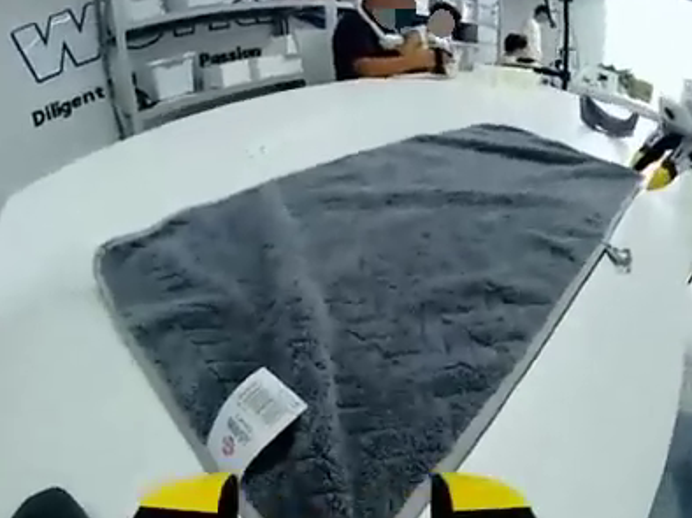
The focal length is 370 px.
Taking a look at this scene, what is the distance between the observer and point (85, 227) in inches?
15.71

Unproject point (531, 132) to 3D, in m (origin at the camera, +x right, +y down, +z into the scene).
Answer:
(0.354, -0.254, 0.626)

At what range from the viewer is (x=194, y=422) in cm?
16.8

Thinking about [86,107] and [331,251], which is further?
[86,107]

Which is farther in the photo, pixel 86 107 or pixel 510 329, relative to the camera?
pixel 86 107

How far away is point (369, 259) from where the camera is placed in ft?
0.90

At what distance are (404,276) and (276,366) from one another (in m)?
0.11

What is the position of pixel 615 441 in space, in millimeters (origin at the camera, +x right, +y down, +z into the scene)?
(145, 91, 140)

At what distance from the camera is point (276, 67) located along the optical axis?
2.30m

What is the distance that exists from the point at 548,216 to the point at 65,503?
1.437 feet

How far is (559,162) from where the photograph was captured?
481 mm

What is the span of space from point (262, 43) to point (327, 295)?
10.456 ft

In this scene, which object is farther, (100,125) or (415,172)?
(100,125)

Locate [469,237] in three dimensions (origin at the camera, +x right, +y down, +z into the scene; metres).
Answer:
(0.103, -0.019, 0.298)

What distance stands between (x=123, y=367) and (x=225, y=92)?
228.6 centimetres

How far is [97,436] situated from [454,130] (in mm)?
631

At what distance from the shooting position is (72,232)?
0.39m

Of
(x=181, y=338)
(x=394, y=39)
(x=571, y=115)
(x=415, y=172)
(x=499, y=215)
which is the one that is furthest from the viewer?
(x=394, y=39)

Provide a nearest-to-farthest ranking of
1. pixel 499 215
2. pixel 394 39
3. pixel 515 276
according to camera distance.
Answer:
pixel 515 276 → pixel 499 215 → pixel 394 39

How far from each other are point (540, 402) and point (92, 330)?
309 mm

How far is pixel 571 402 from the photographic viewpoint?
16.5 cm

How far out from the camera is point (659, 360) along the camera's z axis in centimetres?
17.8

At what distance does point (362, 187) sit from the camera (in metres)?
0.38
